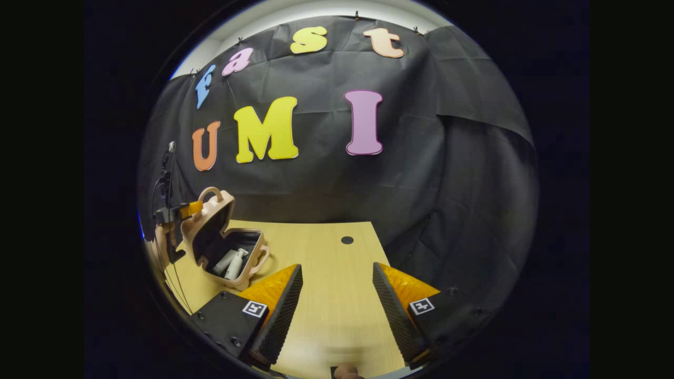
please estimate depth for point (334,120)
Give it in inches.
About 26.2 in
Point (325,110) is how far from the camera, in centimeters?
About 64.5 cm
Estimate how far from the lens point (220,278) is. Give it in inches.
About 16.7 in
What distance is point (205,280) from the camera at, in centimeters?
About 46.9 cm
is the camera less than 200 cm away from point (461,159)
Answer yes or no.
Yes
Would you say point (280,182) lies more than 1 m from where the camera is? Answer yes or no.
No
